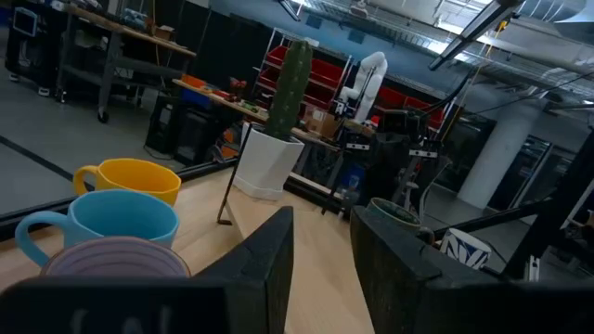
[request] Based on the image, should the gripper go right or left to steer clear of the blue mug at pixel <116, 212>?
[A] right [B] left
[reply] A
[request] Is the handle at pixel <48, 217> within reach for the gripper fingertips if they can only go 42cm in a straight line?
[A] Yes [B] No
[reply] A
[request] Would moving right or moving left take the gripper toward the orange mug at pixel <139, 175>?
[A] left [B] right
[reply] A
